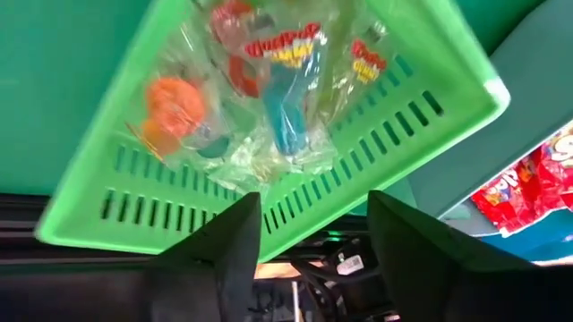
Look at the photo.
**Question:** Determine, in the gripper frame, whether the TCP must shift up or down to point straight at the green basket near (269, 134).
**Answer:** up

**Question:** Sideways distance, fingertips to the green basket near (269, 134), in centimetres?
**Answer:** left by 1.8 centimetres

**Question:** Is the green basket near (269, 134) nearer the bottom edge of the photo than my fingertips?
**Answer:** no

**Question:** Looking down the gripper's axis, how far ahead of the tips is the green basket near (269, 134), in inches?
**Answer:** 1.3 inches

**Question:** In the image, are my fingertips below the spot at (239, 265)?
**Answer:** no

